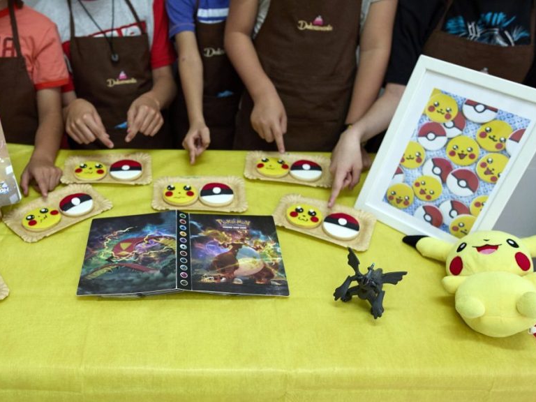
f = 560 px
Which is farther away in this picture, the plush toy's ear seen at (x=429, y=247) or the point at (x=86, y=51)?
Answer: The point at (x=86, y=51).
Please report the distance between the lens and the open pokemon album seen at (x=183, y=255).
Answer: 87.2 centimetres.
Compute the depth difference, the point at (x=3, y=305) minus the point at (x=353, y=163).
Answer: -21.9 centimetres.
